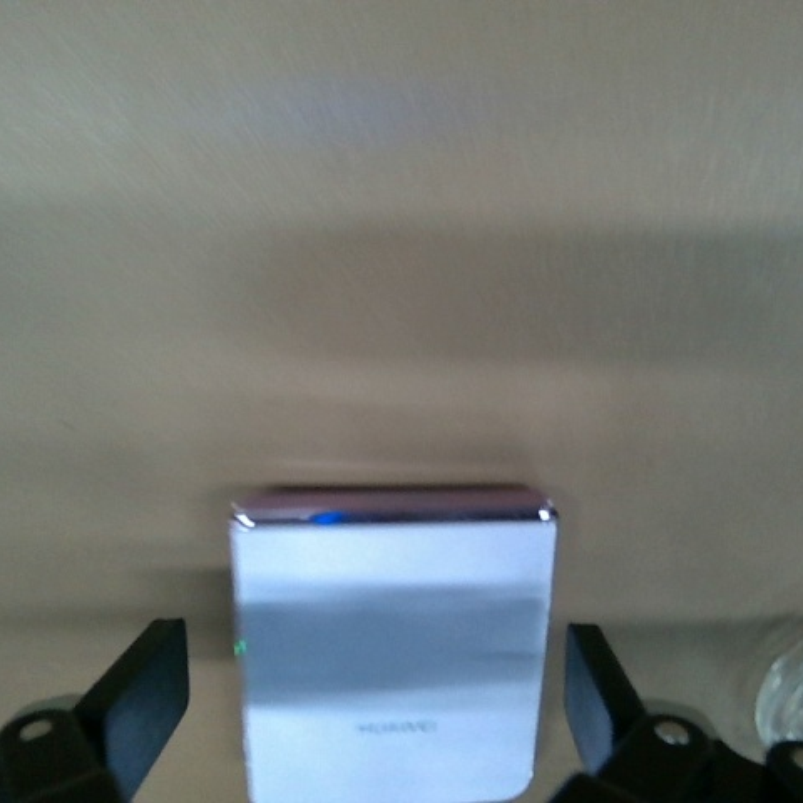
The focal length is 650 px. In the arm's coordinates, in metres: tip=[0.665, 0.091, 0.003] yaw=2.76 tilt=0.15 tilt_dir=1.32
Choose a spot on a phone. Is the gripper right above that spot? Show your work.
Phone: pixel (388, 644)
Going straight down, the gripper lands at: (383, 639)
Gap right in the image ≈ 0.001 m
Gap up in the image ≈ 0.003 m
Image right, in the arm's axes = (cos(yaw), sin(yaw)) = (cos(2.76), sin(2.76)) = (-0.928, 0.372)
Image up, in the arm's axes = (-sin(yaw), cos(yaw)) = (-0.372, -0.928)
Move = gap right · image right + gap up · image up = 0.001 · (-0.928, 0.372) + 0.003 · (-0.372, -0.928) = (-0.002, -0.002) m
Target = tip + move = (0.665, 0.091) + (-0.002, -0.002) = (0.663, 0.089) m
Distance to move = √((-0.002)² + (-0.002)²) = 0.003 m
Lined up (within 0.02 m)? 0.003 < 0.02, so yes
